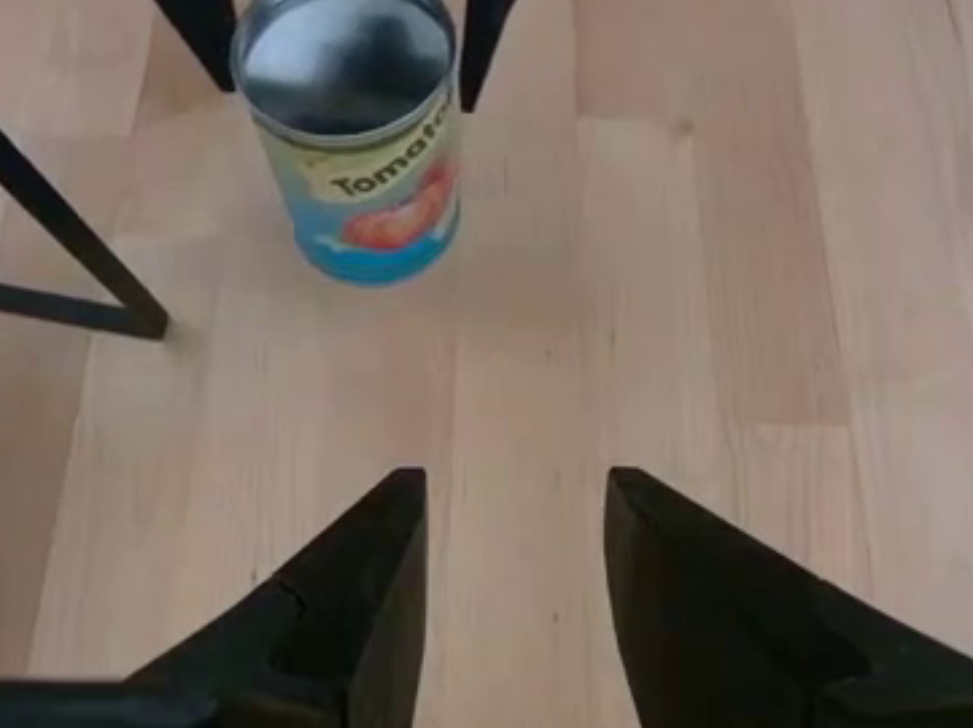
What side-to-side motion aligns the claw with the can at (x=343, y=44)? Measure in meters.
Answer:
0.037 meters to the left
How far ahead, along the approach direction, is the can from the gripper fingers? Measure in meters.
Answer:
0.181 meters
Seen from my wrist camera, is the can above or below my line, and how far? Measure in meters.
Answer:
0.052 meters up
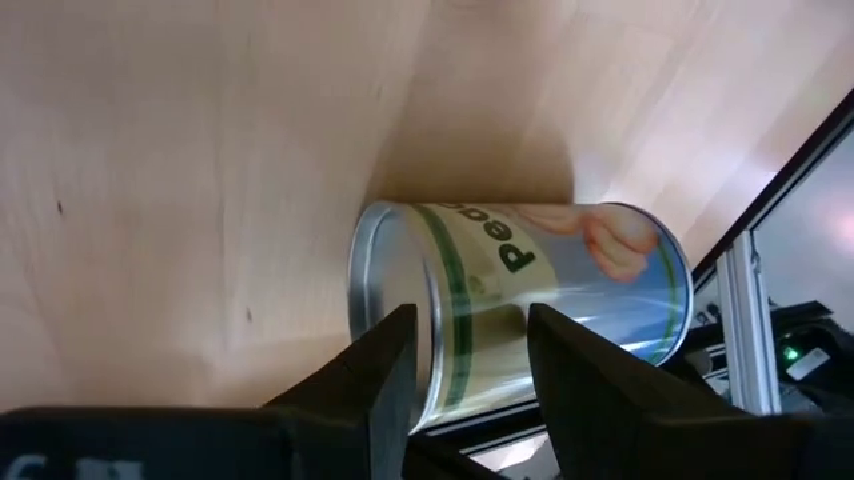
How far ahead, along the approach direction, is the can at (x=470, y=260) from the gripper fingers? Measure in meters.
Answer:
0.008 meters
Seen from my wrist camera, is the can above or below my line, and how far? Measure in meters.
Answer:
0.013 meters up
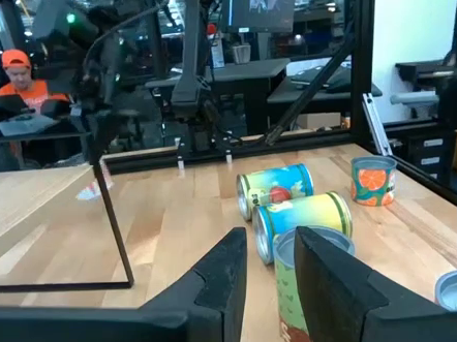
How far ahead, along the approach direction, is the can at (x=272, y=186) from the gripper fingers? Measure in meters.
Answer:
0.339 meters
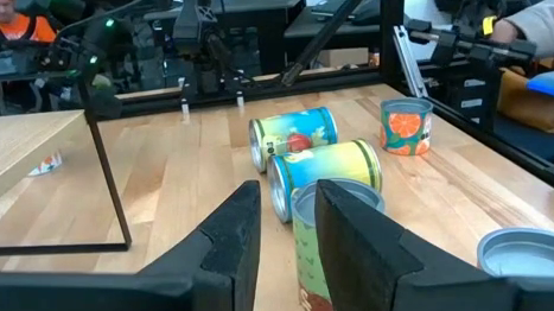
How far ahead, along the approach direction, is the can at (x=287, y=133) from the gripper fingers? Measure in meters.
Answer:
0.339 meters
